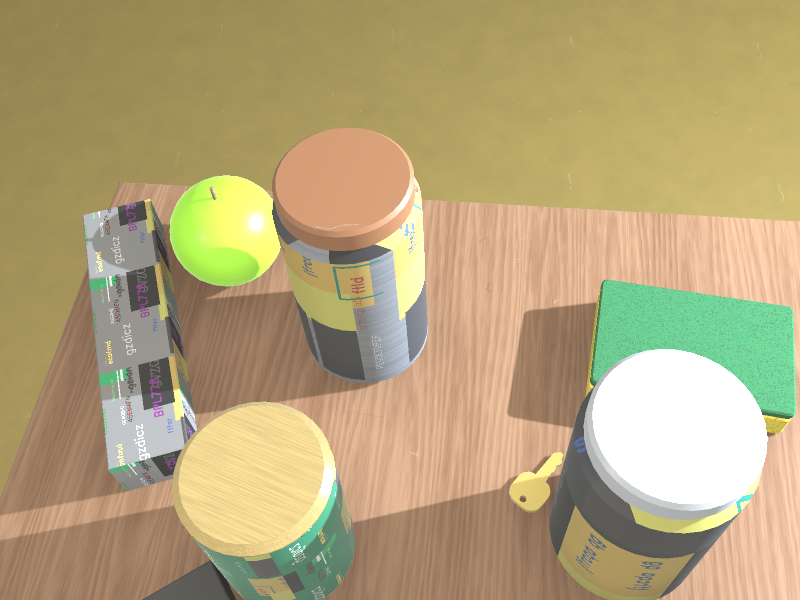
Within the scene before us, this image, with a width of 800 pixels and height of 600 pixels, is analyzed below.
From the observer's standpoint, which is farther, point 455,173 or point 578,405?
point 455,173

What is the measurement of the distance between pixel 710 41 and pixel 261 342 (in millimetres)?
1550

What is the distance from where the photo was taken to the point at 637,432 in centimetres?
35.7

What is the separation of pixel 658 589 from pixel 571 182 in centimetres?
125.1

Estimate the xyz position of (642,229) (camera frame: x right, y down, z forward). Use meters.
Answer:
(0.165, -0.048, 0.589)

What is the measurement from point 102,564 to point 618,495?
0.962 ft

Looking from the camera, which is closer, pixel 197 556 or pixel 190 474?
pixel 190 474

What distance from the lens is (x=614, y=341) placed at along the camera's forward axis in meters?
0.512

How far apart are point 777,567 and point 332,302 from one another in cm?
27.7

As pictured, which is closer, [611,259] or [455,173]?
[611,259]

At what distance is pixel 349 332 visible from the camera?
479 mm

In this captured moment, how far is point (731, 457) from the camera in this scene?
0.349m

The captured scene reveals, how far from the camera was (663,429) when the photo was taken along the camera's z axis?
357mm

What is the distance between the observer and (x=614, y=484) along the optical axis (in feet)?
1.154

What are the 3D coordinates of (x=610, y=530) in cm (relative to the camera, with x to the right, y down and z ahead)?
(9.2, 10.1, 37.8)

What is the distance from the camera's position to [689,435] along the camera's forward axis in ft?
1.165

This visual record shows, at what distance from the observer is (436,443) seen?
51.2 centimetres
